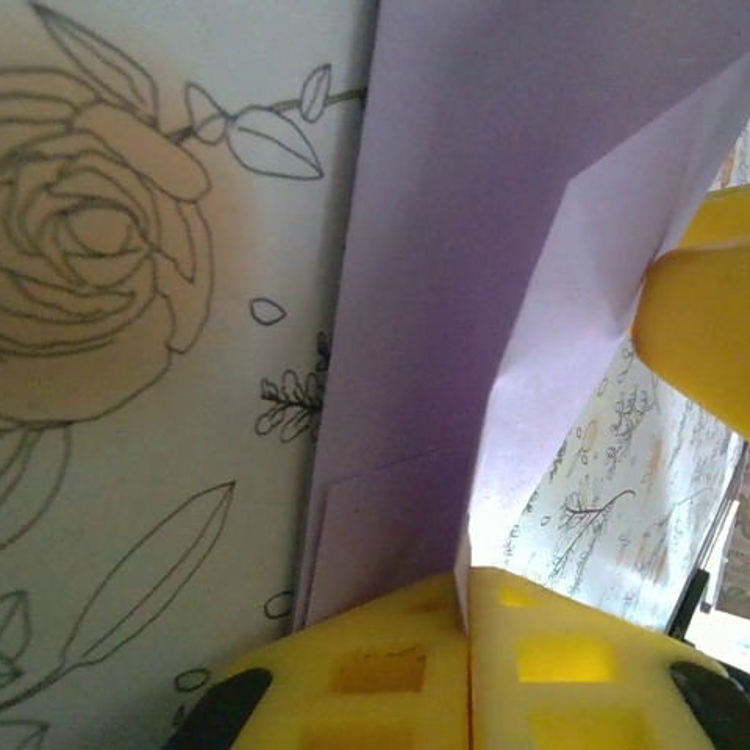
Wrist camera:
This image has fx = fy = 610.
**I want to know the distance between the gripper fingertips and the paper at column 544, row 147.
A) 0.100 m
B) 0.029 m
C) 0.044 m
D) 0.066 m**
D)

